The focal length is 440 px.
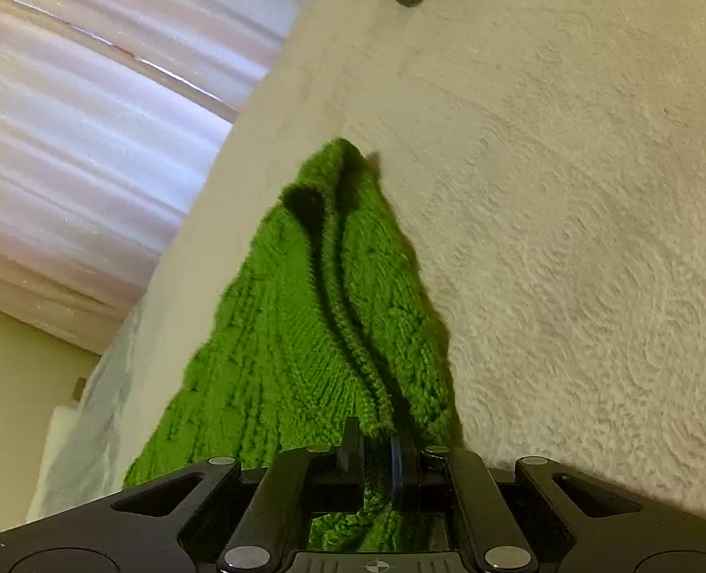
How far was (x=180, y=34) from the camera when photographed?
1525 mm

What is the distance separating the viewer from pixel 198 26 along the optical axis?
1.528 meters

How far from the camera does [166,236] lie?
6.489 feet

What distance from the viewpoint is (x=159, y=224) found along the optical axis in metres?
1.939

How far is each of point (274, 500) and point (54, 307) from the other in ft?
7.966

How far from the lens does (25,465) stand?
1.318m

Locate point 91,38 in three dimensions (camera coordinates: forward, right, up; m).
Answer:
(1.415, -1.103, 1.051)

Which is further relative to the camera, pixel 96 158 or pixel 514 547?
pixel 96 158

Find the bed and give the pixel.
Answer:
[615,208]

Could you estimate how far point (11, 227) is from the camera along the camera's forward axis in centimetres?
167.2

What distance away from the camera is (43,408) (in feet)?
5.235

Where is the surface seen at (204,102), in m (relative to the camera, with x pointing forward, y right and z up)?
(1.702, -0.634, 0.783)

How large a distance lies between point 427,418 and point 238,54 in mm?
1877

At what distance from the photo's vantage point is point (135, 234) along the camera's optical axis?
1.921 metres

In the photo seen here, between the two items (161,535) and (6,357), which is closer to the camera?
(161,535)

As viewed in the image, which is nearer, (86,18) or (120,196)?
(86,18)

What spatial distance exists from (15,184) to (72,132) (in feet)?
1.250

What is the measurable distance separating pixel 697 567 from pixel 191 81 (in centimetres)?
198.1
